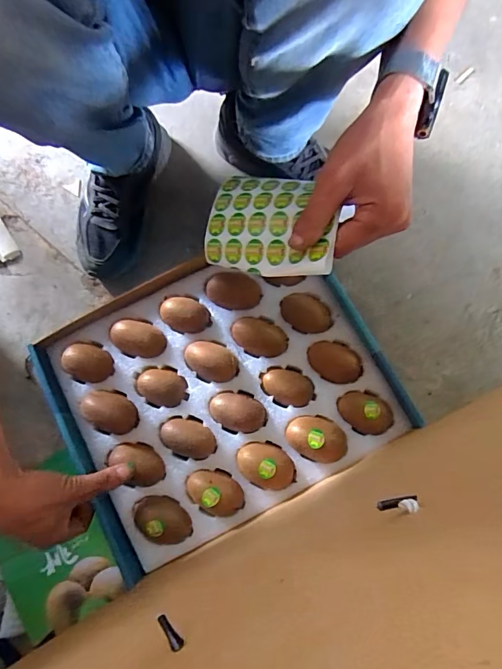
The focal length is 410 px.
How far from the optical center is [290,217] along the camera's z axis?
35.8 centimetres

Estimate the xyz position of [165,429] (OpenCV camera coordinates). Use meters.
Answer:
(-0.103, 0.114, 0.499)

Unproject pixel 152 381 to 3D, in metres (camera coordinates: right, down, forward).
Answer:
(-0.122, 0.058, 0.512)

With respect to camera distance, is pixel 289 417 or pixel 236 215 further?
pixel 289 417

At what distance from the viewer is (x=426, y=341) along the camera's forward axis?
0.631 m

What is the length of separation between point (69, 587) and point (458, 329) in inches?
25.76

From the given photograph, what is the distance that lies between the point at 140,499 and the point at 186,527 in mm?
62

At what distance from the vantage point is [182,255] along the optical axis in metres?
0.716

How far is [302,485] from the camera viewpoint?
1.588 ft

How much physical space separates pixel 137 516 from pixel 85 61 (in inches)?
17.78

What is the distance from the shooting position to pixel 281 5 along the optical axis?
11.49 inches

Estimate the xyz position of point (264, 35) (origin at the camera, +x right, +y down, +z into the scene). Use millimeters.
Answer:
(11, -240, 332)

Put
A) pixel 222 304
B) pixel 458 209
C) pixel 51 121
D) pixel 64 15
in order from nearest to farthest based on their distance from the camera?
pixel 64 15, pixel 51 121, pixel 222 304, pixel 458 209

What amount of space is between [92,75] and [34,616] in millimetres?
611

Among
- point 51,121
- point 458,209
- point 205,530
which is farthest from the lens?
point 458,209

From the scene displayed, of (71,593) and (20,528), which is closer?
(20,528)

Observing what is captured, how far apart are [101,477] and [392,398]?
0.349m

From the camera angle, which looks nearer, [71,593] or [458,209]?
[71,593]

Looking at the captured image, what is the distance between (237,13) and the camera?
34.6 cm

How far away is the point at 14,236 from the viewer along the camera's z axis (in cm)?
67.7

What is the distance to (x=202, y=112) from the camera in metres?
0.731

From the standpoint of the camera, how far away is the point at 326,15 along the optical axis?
0.942ft

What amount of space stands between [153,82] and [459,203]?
1.637 ft
